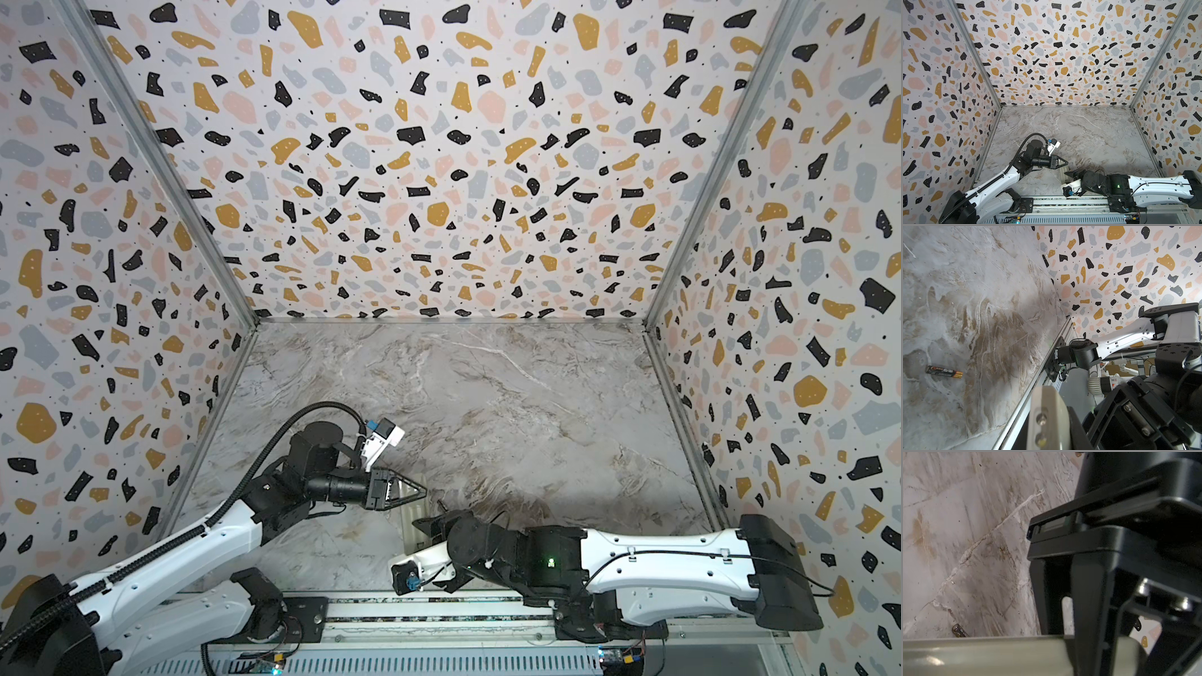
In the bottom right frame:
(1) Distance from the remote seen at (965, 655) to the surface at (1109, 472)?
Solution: 100 millimetres
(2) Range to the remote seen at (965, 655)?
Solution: 100 millimetres
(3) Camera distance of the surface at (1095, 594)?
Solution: 111 millimetres
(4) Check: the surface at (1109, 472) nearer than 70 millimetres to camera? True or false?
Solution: False
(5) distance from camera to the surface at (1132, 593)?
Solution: 113 millimetres
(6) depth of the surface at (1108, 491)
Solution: 118 millimetres
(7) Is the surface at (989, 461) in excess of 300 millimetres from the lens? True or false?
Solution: True
